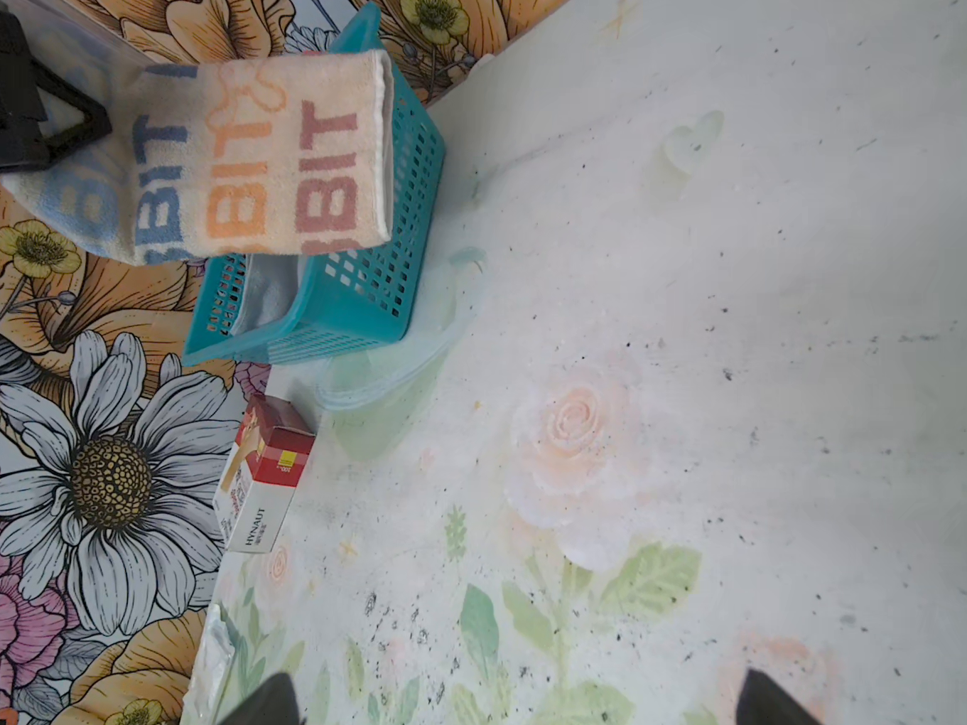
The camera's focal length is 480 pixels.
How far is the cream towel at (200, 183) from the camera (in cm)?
30.6
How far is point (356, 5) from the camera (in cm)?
46.4
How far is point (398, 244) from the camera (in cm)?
40.9
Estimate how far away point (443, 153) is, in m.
0.444
